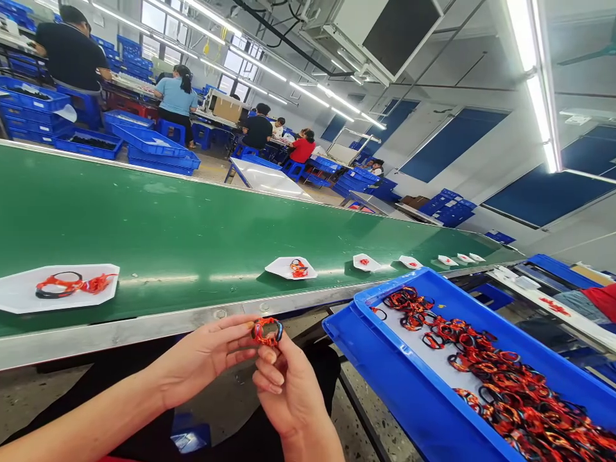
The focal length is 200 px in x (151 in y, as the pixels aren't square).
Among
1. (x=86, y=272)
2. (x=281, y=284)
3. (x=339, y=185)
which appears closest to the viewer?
(x=86, y=272)

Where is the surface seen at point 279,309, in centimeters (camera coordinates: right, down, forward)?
(-5.7, 19.5, 37.1)

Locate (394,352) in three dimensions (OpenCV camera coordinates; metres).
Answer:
(0.116, 0.224, 0.293)

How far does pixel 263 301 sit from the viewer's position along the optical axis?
0.364 meters

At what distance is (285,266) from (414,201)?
8.091 metres

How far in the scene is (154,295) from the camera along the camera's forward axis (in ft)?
0.934

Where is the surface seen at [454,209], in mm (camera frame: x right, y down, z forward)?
(4682, -912, 7248)

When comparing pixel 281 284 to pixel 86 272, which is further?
pixel 281 284

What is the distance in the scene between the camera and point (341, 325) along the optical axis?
0.367 metres

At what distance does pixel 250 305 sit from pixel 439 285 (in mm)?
541

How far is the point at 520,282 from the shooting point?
1.522 m

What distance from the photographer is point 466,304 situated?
0.583m

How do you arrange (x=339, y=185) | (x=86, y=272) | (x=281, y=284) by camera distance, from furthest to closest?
(x=339, y=185)
(x=281, y=284)
(x=86, y=272)

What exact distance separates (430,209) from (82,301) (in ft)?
27.598

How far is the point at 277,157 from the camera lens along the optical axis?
4.772 m

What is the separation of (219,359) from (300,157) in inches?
162.95

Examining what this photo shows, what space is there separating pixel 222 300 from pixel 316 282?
24.4cm

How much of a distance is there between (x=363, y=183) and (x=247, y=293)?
4880 millimetres

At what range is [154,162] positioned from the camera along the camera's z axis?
6.161 ft

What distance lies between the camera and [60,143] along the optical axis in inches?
64.80

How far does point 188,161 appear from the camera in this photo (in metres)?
2.124
